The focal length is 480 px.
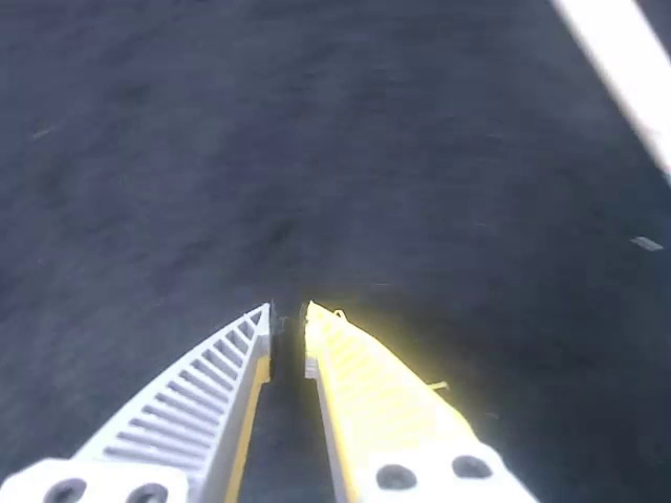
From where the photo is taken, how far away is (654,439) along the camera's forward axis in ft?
0.415

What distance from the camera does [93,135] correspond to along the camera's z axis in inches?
5.77

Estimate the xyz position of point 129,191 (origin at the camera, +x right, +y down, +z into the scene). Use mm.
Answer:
(-59, -17, 146)

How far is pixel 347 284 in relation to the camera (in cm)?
14.0

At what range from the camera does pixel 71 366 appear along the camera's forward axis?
13.8cm

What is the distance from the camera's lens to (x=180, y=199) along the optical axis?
0.480ft

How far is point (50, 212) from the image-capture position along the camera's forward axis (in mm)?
145

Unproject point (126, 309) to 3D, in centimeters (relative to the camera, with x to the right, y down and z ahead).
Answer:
(-5.8, 1.9, 14.1)

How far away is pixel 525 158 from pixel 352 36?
6.2cm

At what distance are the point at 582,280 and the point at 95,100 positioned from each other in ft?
0.496

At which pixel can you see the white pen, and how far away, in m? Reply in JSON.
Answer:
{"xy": [620, 53], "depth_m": 0.137}

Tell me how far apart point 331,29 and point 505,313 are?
0.097m

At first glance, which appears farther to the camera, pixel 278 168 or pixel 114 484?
pixel 278 168

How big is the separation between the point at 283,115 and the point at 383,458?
103 mm

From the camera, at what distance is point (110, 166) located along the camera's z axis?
14.6 cm

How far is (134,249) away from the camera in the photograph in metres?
0.145
